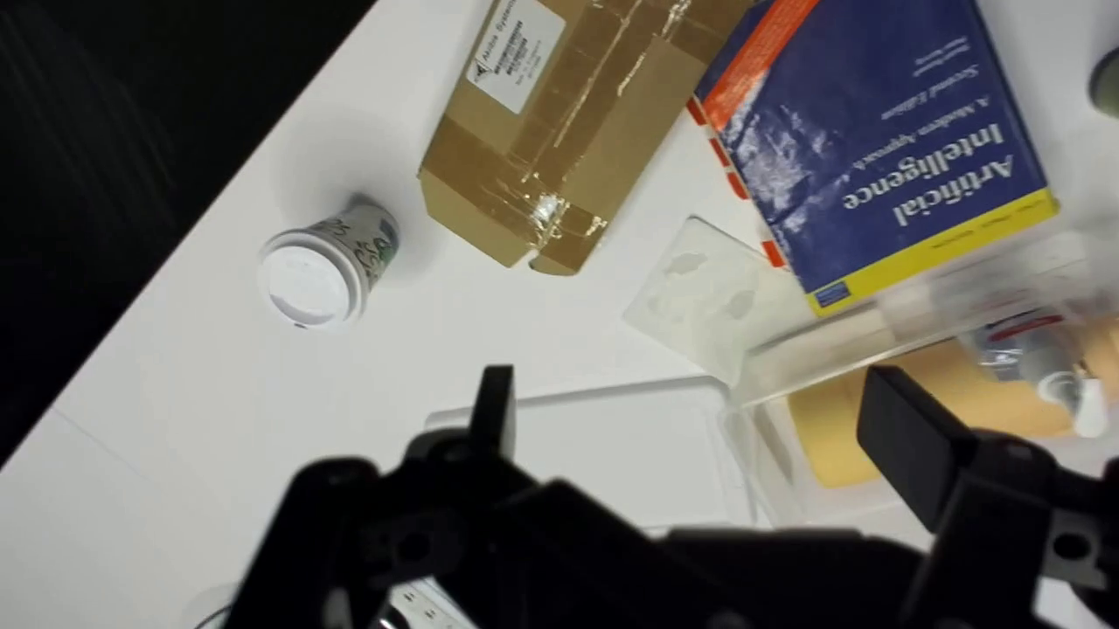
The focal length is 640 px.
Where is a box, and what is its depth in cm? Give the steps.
Pixel: (584, 68)
Endpoints: (478, 36), (655, 150)
Size in the image = √((655 − 478)² + (150 − 36)²) = 211 px
Real size ≈ 15.7 cm
Distance from the camera = focal length × real size / size in the image = 640 × 15.7 / 211 = 47.6 cm
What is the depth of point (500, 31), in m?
0.472
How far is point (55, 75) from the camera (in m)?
1.611
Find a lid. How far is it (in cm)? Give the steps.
Pixel: (309, 280)
Endpoints: (263, 252), (354, 317)
Size in the image = √((354 − 263)² + (317 − 252)²) = 112 px
Real size ≈ 8.5 cm
Distance from the camera = focal length × real size / size in the image = 640 × 8.5 / 112 = 48.6 cm
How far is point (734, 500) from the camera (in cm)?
69.6
